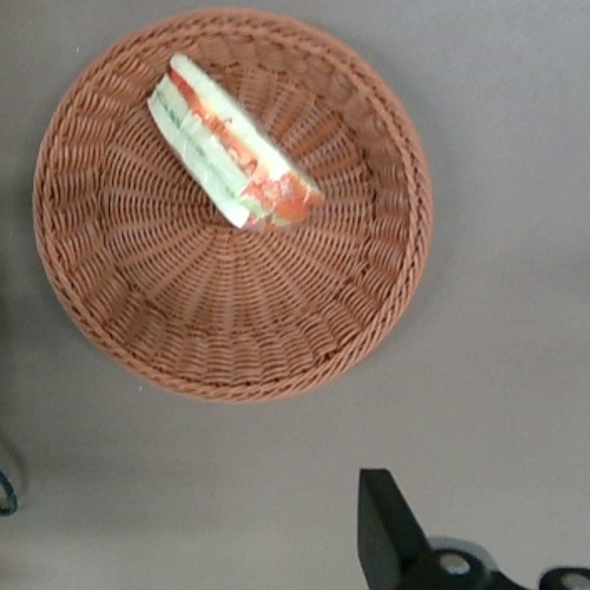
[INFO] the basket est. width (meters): 0.293
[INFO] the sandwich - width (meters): 0.053
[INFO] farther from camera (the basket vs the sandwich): basket
